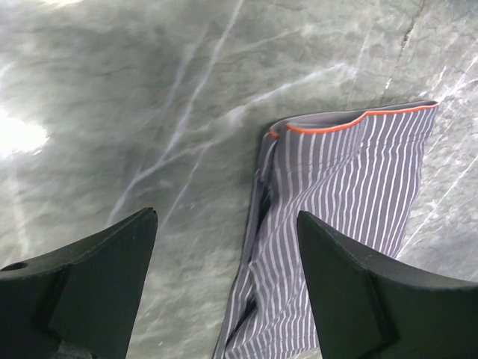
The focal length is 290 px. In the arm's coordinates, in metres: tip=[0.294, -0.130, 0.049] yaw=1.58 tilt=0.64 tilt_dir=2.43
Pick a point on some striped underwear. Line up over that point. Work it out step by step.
Striped underwear: at (347, 167)
Where the gripper would land: (200, 186)
Offset right in the image ≈ 0.113 m
Offset up in the image ≈ -0.004 m
Image right, in the arm's axes = (cos(yaw), sin(yaw)) = (cos(1.58), sin(1.58)) = (-0.009, 1.000)
Image up, in the arm's axes = (-sin(yaw), cos(yaw)) = (-1.000, -0.009)
Move = offset right · image right + offset up · image up = 0.113 · (-0.009, 1.000) + (-0.004) · (-1.000, -0.009) = (0.003, 0.113) m
New position = tip + move = (0.294, -0.130) + (0.003, 0.113) = (0.297, -0.017) m
Length of the move = √(0.003² + 0.113²) = 0.113 m
Lined up before the move (within 0.02 m)? 0.113 ≥ 0.02, so no
